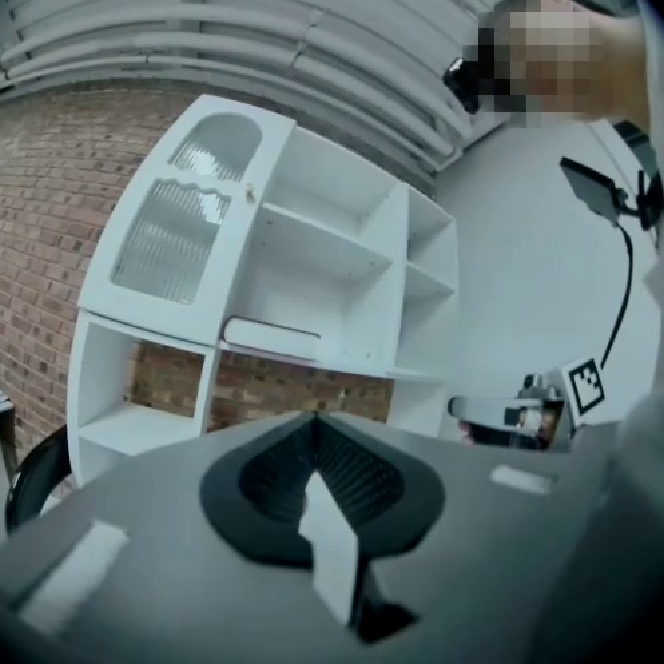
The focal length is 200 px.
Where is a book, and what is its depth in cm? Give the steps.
Location: (270, 340)
Opposite edges: (225, 328), (316, 348)
Apparent span = sqrt((316 - 225)^2 + (348 - 328)^2) = 93 px
True span ≈ 17.0 cm
Depth = focal length * true span / apparent span = 200 * 17.0 / 93 = 36.6 cm
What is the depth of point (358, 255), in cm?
55.7
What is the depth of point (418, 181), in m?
1.15
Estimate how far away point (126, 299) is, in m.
0.29
